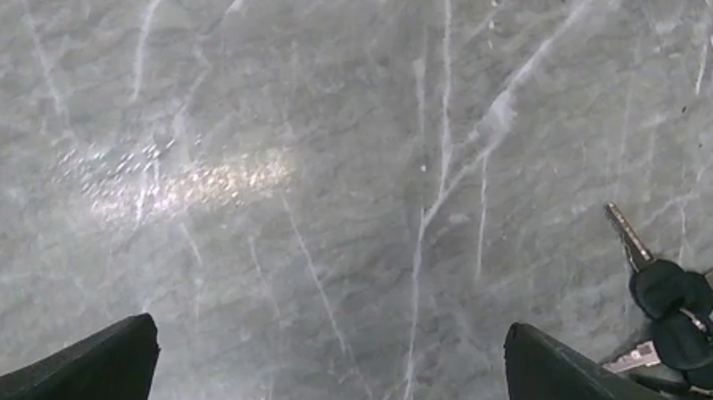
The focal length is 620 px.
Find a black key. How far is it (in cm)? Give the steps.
Pixel: (685, 337)
Opposite edges: (677, 310), (697, 367)
Apparent size = sqrt((697 - 677)**2 + (367 - 310)**2) = 60 px
Actual size ~ 2.7 cm
Distance = focal length * actual size / apparent size = 620 * 2.7 / 60 = 27.9 cm
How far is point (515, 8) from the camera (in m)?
0.29
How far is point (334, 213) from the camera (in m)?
0.29
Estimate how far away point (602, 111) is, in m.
0.30
